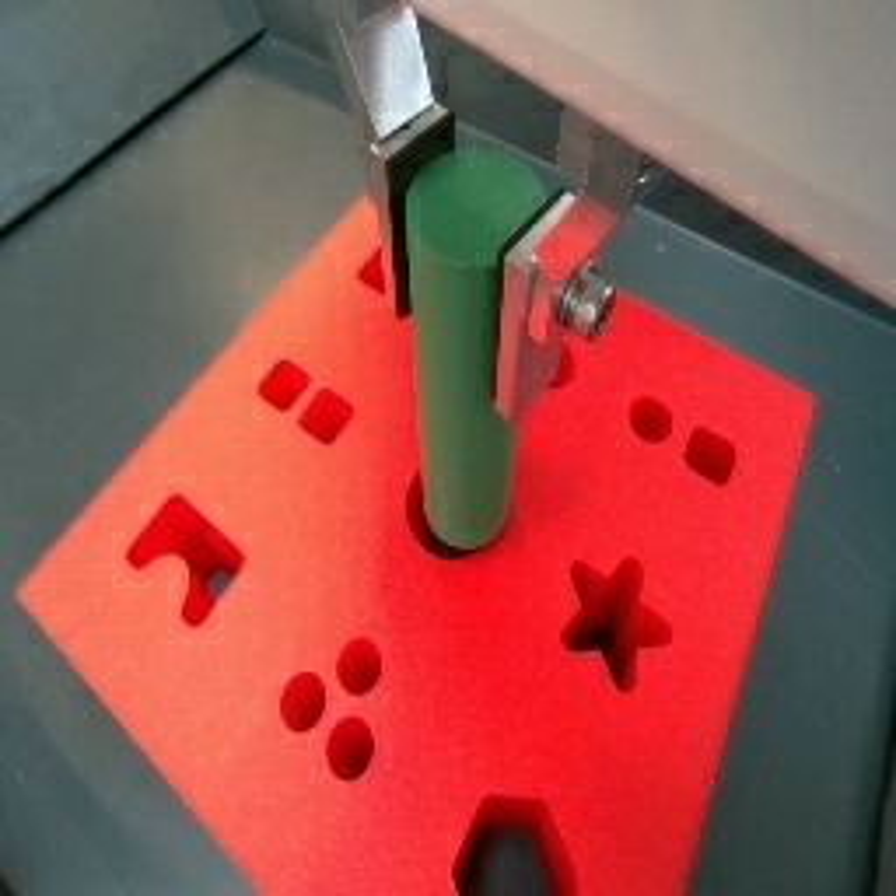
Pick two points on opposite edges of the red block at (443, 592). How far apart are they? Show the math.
Actual span ≈ 23.8 cm
Endpoints: (114, 480), (736, 693)
Apparent span = √((736 - 114)² + (693 - 480)²) = 657 px
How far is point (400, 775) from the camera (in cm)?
16.8
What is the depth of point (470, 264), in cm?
11.6
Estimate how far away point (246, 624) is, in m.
0.191
